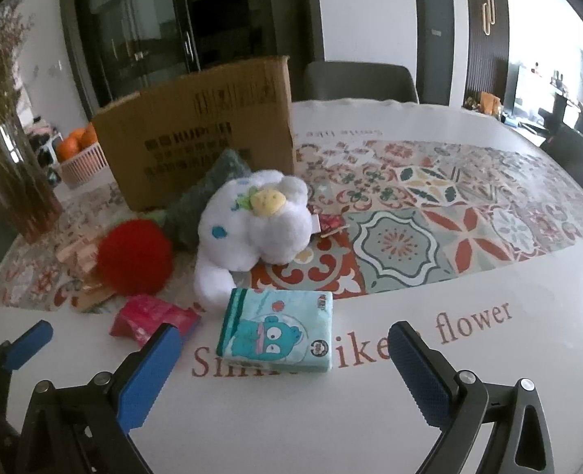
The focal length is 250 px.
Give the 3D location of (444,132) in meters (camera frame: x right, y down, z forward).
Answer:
(0.332, -0.230, 0.439)

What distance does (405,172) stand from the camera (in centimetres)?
31.8

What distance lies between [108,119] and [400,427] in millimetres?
388

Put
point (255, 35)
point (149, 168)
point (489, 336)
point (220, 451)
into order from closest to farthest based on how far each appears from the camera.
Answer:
point (220, 451) < point (489, 336) < point (149, 168) < point (255, 35)

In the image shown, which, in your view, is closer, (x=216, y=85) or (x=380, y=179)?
(x=216, y=85)

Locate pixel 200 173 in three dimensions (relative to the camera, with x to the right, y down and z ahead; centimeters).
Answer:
(-10.4, -7.5, 27.3)

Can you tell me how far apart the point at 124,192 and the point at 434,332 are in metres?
0.375

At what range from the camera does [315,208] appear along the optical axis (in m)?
0.272

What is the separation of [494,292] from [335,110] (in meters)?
0.508

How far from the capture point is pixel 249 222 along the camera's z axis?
0.181 meters

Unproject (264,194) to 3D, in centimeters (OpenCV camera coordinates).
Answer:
(-2.0, -3.2, 18.6)

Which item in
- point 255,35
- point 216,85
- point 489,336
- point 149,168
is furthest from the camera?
point 255,35

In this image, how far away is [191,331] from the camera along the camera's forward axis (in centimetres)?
17.4

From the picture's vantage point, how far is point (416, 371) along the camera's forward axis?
0.253ft

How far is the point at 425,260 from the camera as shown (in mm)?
210

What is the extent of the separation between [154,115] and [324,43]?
133.2 cm

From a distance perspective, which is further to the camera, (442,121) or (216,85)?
(442,121)

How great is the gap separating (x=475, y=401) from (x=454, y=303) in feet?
0.493

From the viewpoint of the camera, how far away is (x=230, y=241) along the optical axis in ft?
0.592

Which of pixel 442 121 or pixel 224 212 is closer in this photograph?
pixel 224 212

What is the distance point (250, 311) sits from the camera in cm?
15.8

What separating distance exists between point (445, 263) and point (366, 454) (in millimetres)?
176

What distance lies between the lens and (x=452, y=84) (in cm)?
200.4
